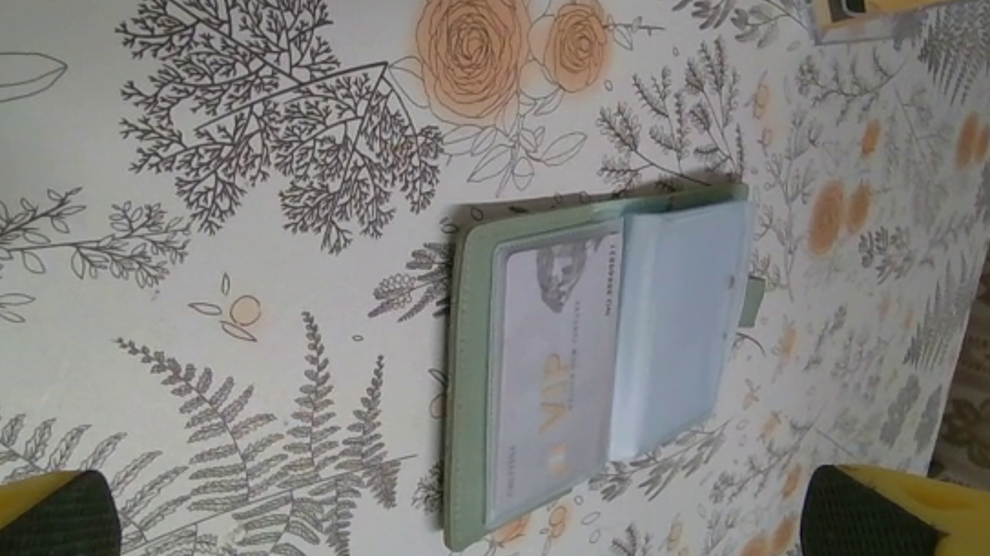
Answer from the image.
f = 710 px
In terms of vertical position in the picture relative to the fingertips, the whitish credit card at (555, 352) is further up.
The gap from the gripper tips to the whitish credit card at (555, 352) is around 0.137 m.
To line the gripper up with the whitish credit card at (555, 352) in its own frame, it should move 0.033 m to the right and 0.058 m down.
